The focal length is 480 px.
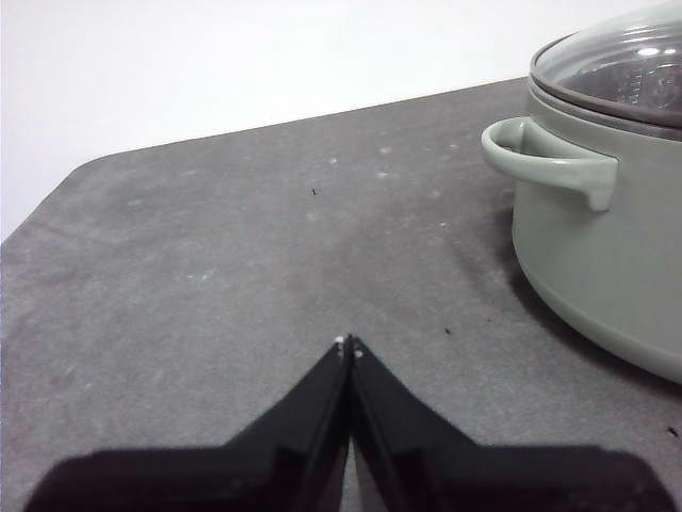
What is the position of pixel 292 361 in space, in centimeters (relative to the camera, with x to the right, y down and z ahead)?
(-3.5, 6.5, 30.3)

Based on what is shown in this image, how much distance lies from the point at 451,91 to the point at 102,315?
598 millimetres

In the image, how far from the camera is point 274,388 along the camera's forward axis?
0.286 meters

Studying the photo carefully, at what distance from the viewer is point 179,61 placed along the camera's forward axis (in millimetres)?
678

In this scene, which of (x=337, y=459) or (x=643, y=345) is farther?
(x=643, y=345)

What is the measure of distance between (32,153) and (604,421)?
30.83 inches

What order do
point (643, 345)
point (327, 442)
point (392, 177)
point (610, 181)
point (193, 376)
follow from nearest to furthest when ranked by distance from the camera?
1. point (327, 442)
2. point (610, 181)
3. point (643, 345)
4. point (193, 376)
5. point (392, 177)

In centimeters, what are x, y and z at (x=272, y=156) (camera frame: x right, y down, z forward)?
(-9.9, -12.9, 62.3)

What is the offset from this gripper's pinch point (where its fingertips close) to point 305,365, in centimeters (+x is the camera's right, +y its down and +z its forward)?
(-2.7, 4.0, 16.6)

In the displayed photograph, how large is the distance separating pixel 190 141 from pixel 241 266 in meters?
0.399

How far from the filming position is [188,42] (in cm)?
66.7

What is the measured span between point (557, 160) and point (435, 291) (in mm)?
151

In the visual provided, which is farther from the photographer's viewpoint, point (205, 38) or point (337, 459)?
point (205, 38)

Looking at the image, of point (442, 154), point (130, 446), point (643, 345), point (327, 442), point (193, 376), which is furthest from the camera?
point (442, 154)

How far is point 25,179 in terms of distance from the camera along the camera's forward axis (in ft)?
2.367

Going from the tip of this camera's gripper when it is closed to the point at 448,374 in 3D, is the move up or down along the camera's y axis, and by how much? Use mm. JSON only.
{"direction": "down", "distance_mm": 40}

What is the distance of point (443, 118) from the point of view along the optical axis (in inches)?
25.47

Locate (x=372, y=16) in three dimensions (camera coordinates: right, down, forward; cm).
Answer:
(3.3, -33.9, 68.6)

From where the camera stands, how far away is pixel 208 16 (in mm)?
656

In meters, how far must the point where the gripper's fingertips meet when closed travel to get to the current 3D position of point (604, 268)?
0.154

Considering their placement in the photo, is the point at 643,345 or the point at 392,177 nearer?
the point at 643,345

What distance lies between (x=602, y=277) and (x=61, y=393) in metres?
0.322

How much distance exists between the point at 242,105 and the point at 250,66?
0.184 feet

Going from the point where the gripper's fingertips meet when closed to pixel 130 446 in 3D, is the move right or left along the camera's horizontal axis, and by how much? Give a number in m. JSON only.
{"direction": "left", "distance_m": 0.119}

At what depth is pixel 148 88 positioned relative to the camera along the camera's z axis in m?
0.689

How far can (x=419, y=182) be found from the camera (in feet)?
1.622

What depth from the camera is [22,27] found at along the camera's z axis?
0.626 m
